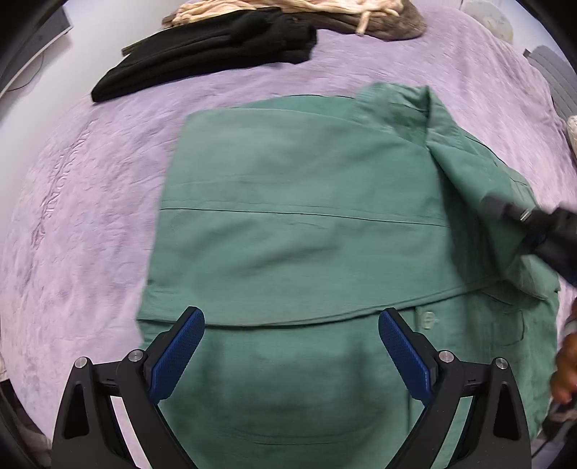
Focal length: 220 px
What is the distance between the camera and the point at column 428, row 357?
66 mm

What is the distance between the camera and the point at column 180, row 282?
157 mm

What is the distance between the camera and the point at column 281, row 82?
250 mm

